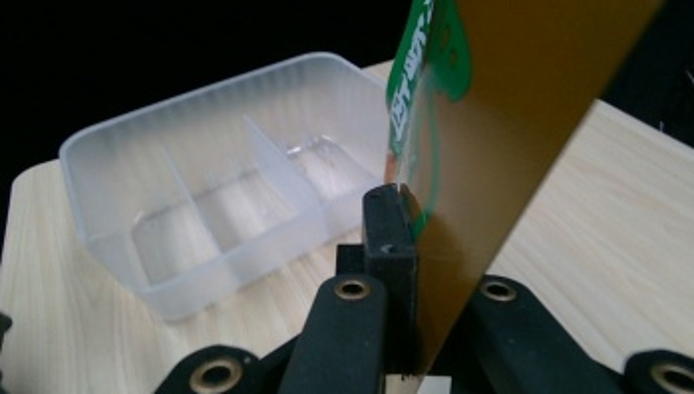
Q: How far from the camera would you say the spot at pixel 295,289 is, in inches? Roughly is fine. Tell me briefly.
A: I'd estimate 13 inches.
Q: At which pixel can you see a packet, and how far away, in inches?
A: 520,98, 2 inches
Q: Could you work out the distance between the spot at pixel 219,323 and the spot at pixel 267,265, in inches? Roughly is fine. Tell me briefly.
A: Just about 2 inches.
